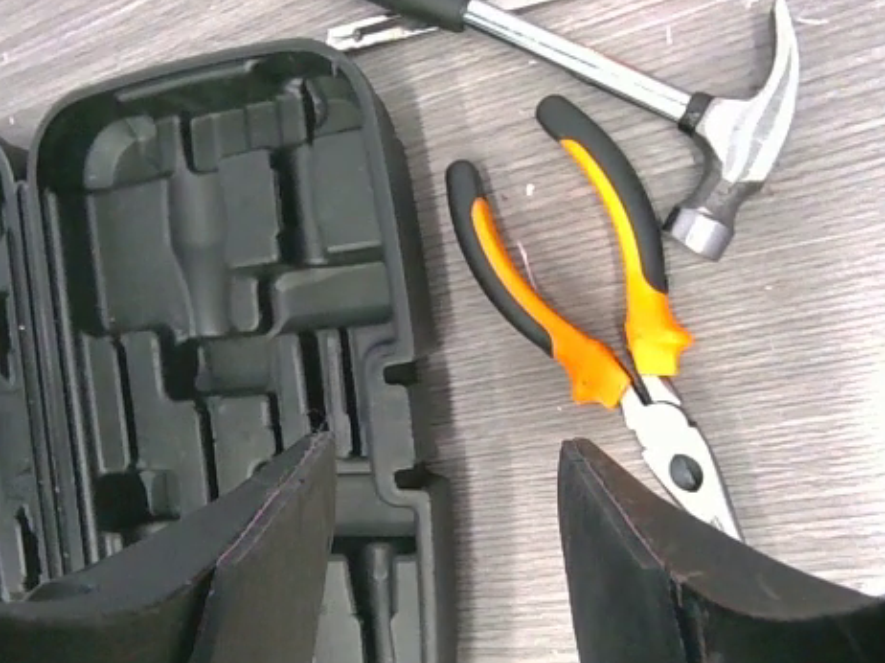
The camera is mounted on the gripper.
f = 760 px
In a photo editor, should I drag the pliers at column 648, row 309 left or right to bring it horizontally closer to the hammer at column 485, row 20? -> Left
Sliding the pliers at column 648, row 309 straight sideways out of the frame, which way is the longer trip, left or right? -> Left
